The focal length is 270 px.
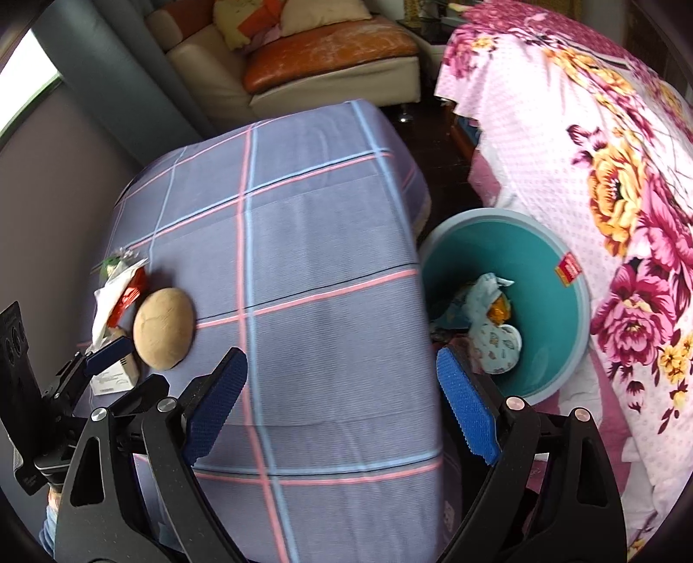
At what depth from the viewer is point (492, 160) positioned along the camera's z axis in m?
0.42

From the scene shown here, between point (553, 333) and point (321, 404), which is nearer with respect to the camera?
point (321, 404)

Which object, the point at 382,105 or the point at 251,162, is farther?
the point at 382,105

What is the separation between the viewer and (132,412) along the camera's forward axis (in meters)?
0.11

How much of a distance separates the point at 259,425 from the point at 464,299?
32.3 cm

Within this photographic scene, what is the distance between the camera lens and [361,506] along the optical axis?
6.24 inches

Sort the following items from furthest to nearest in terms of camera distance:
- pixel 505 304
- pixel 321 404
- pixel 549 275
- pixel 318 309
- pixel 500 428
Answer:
pixel 505 304, pixel 549 275, pixel 318 309, pixel 321 404, pixel 500 428

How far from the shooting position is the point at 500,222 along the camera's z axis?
11.50 inches

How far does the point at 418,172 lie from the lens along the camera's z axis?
0.46 meters

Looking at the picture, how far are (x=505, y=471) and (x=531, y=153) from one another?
40.0 centimetres

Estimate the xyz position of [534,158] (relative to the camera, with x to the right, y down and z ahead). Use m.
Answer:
(0.269, -0.169, 0.271)

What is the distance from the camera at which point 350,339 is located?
0.22 metres

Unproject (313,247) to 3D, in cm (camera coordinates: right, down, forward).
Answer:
(-2.8, -3.2, 25.6)

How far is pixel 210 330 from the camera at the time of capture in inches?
9.85

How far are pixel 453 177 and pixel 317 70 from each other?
0.61 m

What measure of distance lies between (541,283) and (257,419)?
1.285ft

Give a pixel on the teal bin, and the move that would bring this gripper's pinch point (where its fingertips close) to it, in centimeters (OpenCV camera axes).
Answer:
[546,264], offset (27.5, -5.6, 15.3)

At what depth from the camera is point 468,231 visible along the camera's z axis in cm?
30.5

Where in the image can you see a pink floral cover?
[607,152]
